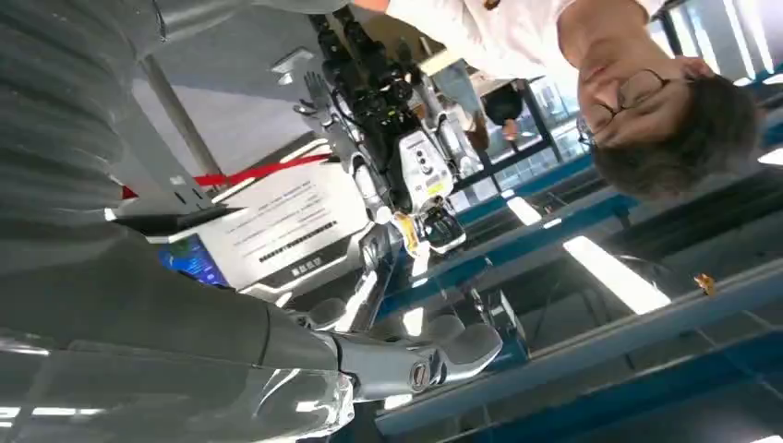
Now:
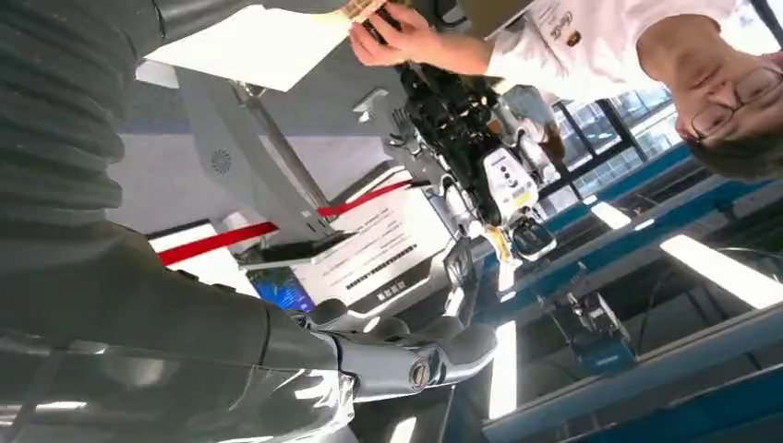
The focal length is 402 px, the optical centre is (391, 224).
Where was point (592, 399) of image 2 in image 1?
[483, 393]
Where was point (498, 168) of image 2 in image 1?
[414, 152]
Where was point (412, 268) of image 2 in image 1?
[329, 245]
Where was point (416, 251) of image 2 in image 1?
[336, 228]
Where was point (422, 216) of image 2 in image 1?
[344, 193]
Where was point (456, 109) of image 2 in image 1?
[376, 82]
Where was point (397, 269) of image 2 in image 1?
[314, 245]
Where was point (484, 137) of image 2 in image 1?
[403, 117]
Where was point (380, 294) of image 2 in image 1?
[295, 270]
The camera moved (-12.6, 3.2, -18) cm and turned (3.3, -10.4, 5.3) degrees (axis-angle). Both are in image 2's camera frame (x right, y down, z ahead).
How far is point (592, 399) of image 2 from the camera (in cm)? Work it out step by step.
In image 1: (483, 393)
Lens distortion: small
Without the rotation = (483, 393) rotated by (-3.3, 10.4, -5.3) degrees = (586, 420)
Disparity in y = 420 - 399 = 21 px
Pixels from centre = 420 - 224 = 196 px
Depth = (focal length * move down - pixels from centre * move ahead) / disparity = (402 * 3.2 - 196 * (-18)) / 21 = (1286.4 - (-3528)) / 21 = 4814.4 / 21 = 229.3 cm
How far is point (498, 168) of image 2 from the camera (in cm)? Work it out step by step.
In image 1: (414, 152)
Lens distortion: small
Without the rotation = (414, 152) rotated by (-3.3, 10.4, -5.3) degrees = (482, 169)
Disparity in x = 482 - 498 = -16 px
Pixels from centre = 482 - 391 = 91 px
Depth = (focal length * move right - pixels from centre * move ahead) / disparity = (402 * (-12.6) - 91 * (-18)) / (-16) = (-5065.2 - (-1638)) / (-16) = -3427.2 / (-16) = 214.2 cm
